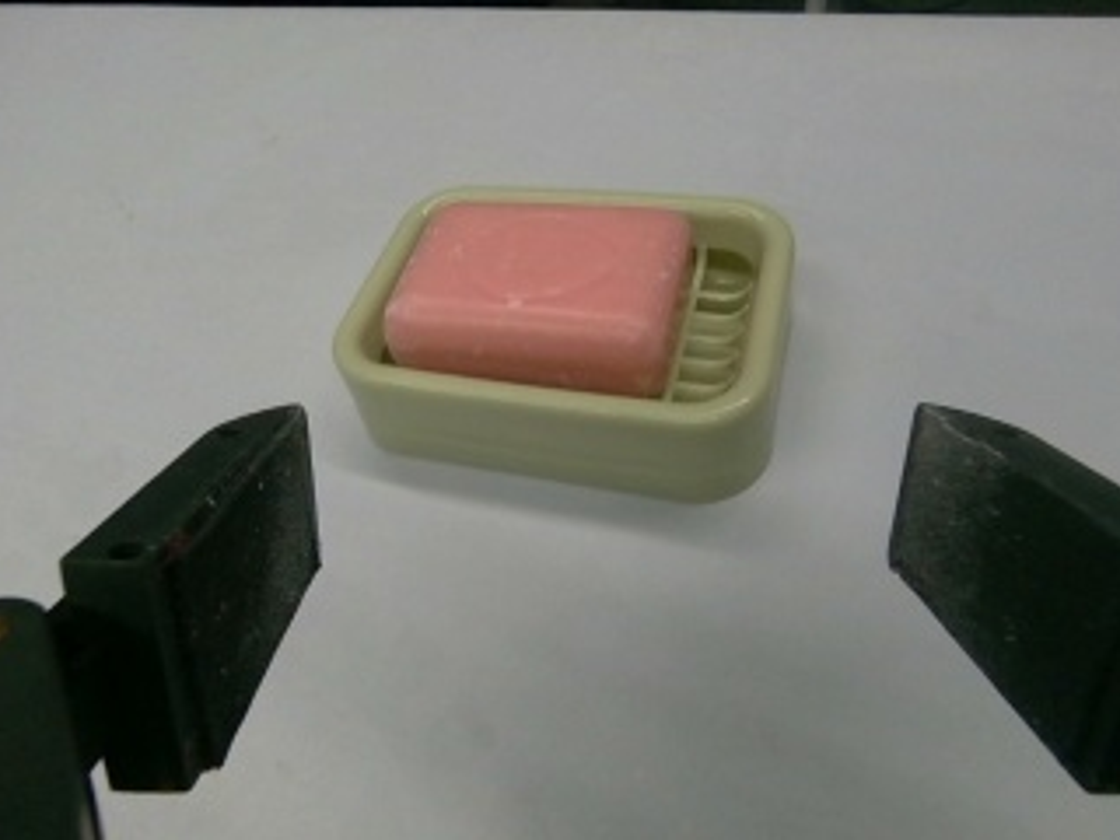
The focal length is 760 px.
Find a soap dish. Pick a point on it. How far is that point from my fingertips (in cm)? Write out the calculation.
Where the fingertips would meet: at (601, 463), depth ≈ 11.2 cm
Soap dish: at (680, 446), depth ≈ 18.5 cm
Ahead = object depth − fingertip depth = 18.5 − 11.2 = 7.3 cm
Right of the fingertips ≈ 2.5 cm
Down from the fingertips ≈ 0.0 cm
Distance = √(ahead² + right² + down²) = √(7.3² + 2.5² + 0.0²) = 7.7 cm
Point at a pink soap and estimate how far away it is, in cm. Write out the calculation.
Pixel: (533, 302)
Edge pixels: (405, 272), (679, 307)
Span in the image = √((679 − 405)² + (307 − 272)²) = 276 px
True span ≈ 7.5 cm
Distance from the camera = focal length × true span ÷ span in the image = 760 × 7.5 ÷ 276 = 20.7 cm
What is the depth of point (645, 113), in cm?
31.0
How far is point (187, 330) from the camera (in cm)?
28.2
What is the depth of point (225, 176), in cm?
34.0
